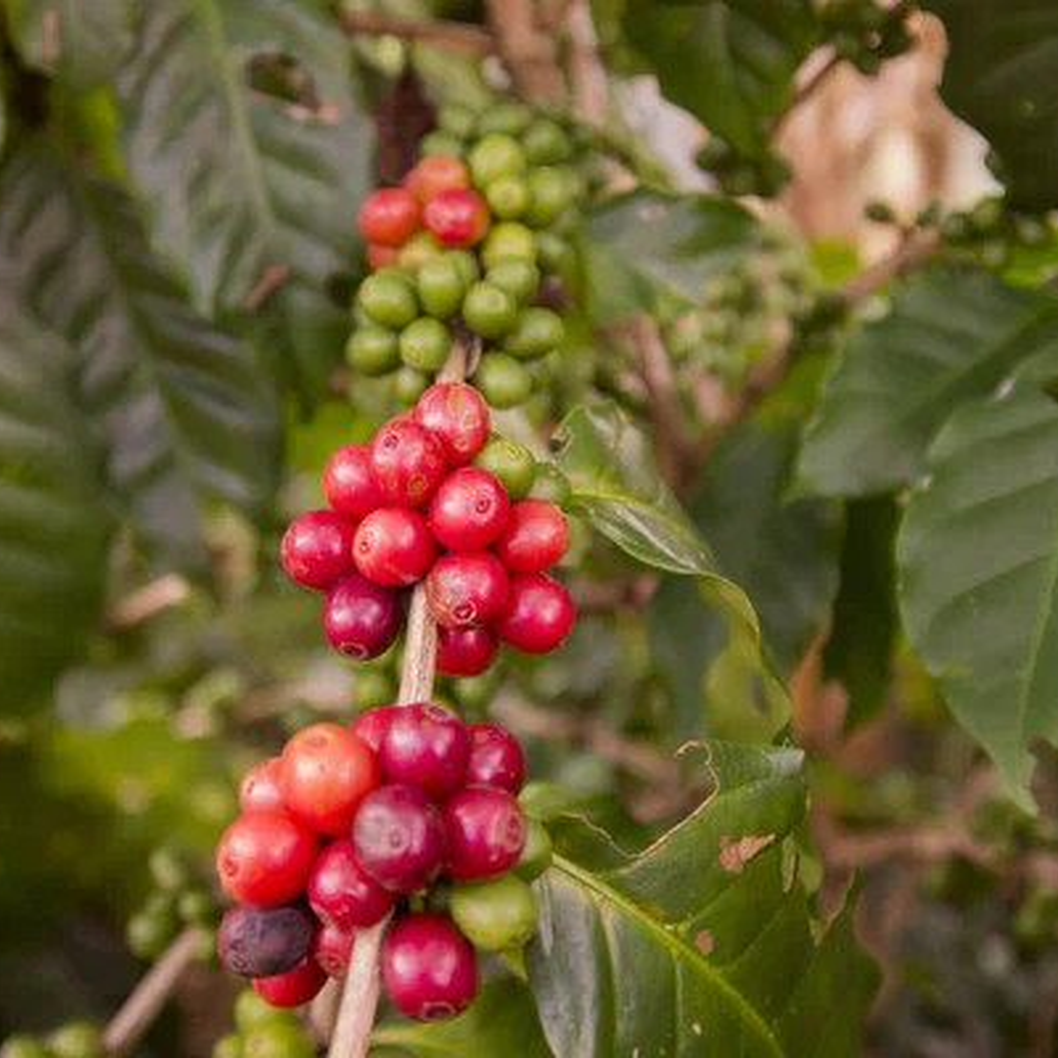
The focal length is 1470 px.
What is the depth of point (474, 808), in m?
0.22
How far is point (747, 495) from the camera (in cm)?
40.5
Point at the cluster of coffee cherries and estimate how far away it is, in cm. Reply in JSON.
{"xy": [382, 858], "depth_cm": 20.9}
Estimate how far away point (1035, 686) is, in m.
0.28
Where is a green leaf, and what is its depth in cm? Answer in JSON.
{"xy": [1056, 546], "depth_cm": 28.5}
